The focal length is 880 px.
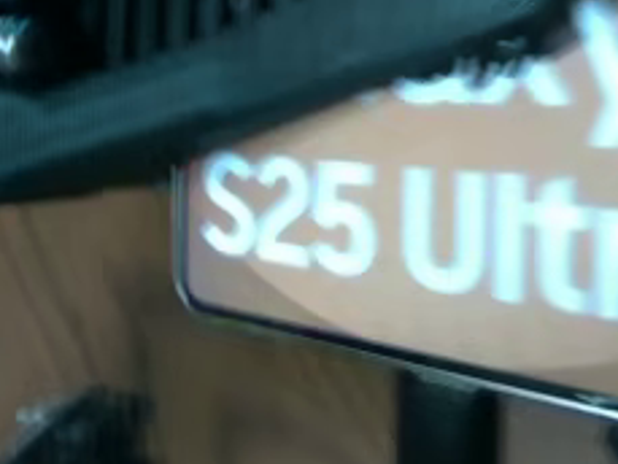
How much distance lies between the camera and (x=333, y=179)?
0.094 m

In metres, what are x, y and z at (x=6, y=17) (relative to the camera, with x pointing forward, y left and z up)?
(0.086, 0.030, 0.021)

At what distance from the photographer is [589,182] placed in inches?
3.14

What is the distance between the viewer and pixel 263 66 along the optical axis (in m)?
0.078

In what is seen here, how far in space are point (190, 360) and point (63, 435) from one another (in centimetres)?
33.8

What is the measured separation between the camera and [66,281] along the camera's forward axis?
0.482 m

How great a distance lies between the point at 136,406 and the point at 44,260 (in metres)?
0.116

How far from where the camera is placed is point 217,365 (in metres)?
0.413

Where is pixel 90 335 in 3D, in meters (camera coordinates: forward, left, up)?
(0.459, 0.110, -0.051)

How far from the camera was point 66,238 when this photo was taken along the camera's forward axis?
1.622 feet

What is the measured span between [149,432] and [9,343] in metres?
0.117

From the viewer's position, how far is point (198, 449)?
0.401 meters

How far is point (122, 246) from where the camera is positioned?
1.545 feet

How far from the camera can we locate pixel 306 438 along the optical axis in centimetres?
37.6

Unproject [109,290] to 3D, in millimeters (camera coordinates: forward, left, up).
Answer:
(464, 102, -29)
